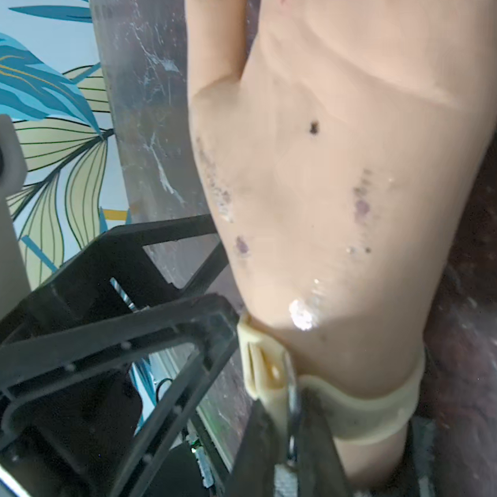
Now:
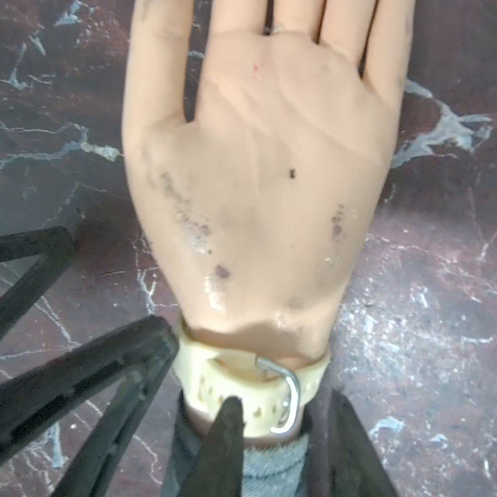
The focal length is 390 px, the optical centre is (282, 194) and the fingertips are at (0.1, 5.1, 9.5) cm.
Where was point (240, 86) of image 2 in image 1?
[268, 28]
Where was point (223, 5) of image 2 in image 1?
out of view
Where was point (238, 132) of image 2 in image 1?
[261, 83]
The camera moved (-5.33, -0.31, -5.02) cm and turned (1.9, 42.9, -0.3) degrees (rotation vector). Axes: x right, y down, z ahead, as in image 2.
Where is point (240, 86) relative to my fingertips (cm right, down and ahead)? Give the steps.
Same point in image 1: (268, 28)
Lens distortion: small
Corrected for the turn = (268, 28) rotated by (-1.9, -42.9, 0.3) degrees = (-102, -21)
Shift in x = -102 - 240 = -342 px
Pixels from centre = -102 - 282 = -384 px
Depth = (focal length · move right - pixels from centre · move ahead) / shift = (390 · (-5.33) - (-384) · (-5.02)) / (-342) = (-2078.7 - 1927.68) / (-342) = -4006.38 / (-342) = 11.7 cm
Right of the camera ≈ -1.3 cm
Down from the camera ≈ -3.0 cm
Offset = (right, down, depth) - fingertips = (-1.3, -3.0, 11.7) - (0.1, 5.1, 9.5) = (-1.4, -8.1, 2.2) cm
Is that point where the fingertips would close? no
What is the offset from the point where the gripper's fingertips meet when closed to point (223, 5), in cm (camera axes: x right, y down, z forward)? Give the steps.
Same point in image 1: out of view, so can't triangulate
Estimated depth ≈ 12.5 cm
Right of the camera ≈ -1.9 cm
Down from the camera ≈ -5.6 cm
Offset = (right, down, depth) - fingertips = (-1.9, -5.6, 12.5) - (0.1, 5.1, 9.5) = (-2.0, -10.7, 3.0) cm
Is that point where the fingertips would close? no
